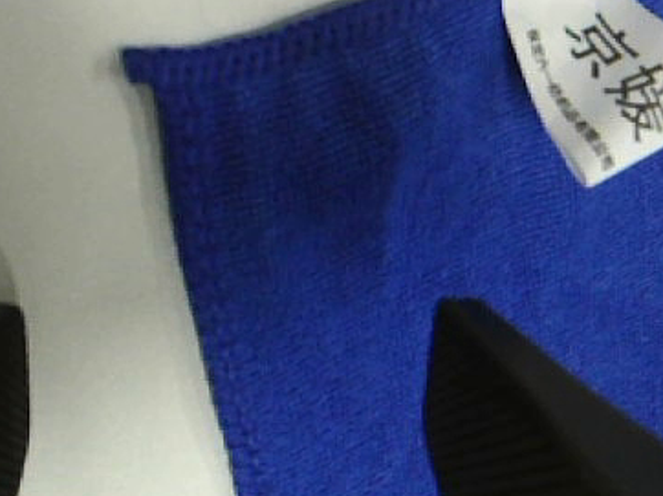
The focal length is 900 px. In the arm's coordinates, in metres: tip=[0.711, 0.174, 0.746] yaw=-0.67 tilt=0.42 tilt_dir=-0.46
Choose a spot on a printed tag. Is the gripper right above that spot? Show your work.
Printed tag: at (618, 86)
Spot straight below the gripper: (177, 312)
Gap right in the image ~ 0.069 m
Gap up in the image ~ 0.032 m
Image right, in the arm's axes = (cos(yaw), sin(yaw)) = (cos(-0.67), sin(-0.67)) = (0.784, -0.621)
Image up, in the arm's axes = (-sin(yaw), cos(yaw)) = (0.621, 0.784)
Move = gap right * image right + gap up * image up = 0.069 * (0.784, -0.621) + 0.032 * (0.621, 0.784) = (0.074, -0.018) m
Goal = tip + move = (0.711, 0.174) + (0.074, -0.018) = (0.785, 0.156) m
Distance to move = sqrt(0.074**2 + (-0.018)**2) = 0.076 m
Lined up (within 0.02 m)? 0.076 >= 0.02, so no
